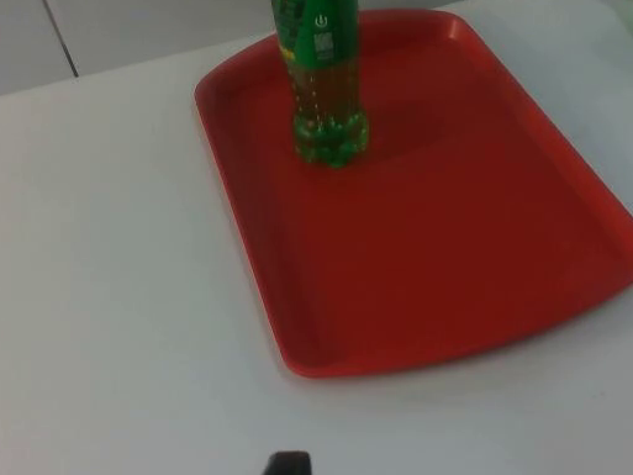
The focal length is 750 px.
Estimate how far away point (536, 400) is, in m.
0.453
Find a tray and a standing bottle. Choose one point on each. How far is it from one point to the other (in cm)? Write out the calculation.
Tray: at (450, 258), depth ≈ 52.6 cm
Standing bottle: at (325, 72), depth ≈ 52.6 cm
Gap across the image ≈ 15.6 cm
Depth gap = 52.6 - 52.6 = 0.0 cm
Straight-line distance = sqrt(gap across the image^2 + depth gap^2) = sqrt(15.6^2 + 0.0^2) = 15.6 cm
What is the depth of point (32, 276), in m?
0.554
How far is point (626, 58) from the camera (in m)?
0.658
